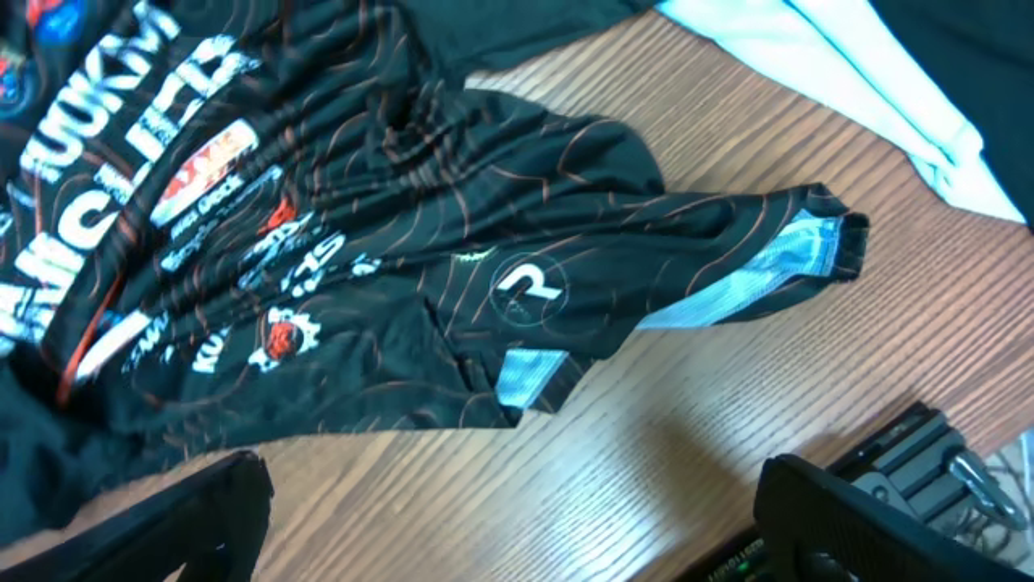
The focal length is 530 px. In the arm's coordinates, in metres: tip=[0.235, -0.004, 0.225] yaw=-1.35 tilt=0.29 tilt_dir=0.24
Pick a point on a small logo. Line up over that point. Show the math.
Small logo: at (529, 277)
Spot straight below the gripper: (516, 299)
Offset right in the picture ≈ 0.007 m
Offset up in the picture ≈ 0.013 m
Picture right, in the arm's axes = (cos(yaw), sin(yaw)) = (cos(-1.35), sin(-1.35)) = (0.219, -0.976)
Picture up, in the arm's axes = (-sin(yaw), cos(yaw)) = (0.976, 0.219)
Move = offset right × picture right + offset up × picture up = 0.007 × (0.219, -0.976) + 0.013 × (0.976, 0.219) = (0.014, -0.004) m
Goal = tip + move = (0.235, -0.004) + (0.014, -0.004) = (0.249, -0.008) m
Length of the move = √(0.014² + (-0.004)²) = 0.015 m
Already lined up (within 0.02 m)? 0.015 < 0.02, so yes
